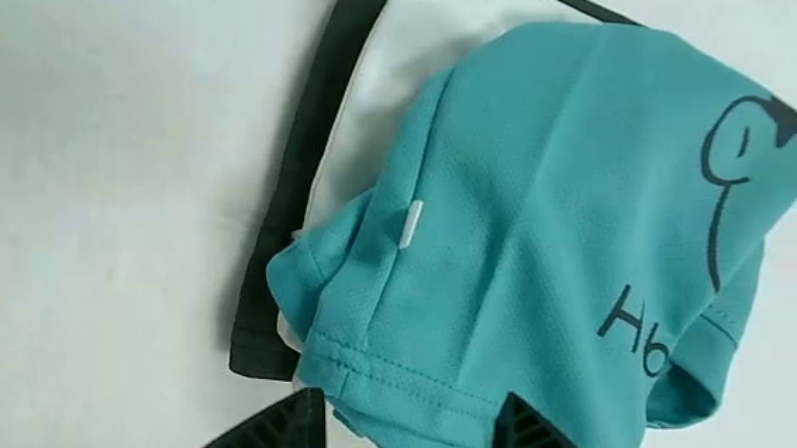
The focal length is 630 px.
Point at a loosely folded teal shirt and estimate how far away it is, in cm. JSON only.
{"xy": [544, 221], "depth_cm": 18.6}
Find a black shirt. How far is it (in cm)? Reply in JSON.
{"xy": [317, 137], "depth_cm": 23.3}
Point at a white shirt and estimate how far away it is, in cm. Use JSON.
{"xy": [420, 38], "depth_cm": 20.4}
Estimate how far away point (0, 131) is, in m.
0.233
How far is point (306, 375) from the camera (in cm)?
20.0
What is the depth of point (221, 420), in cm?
26.0
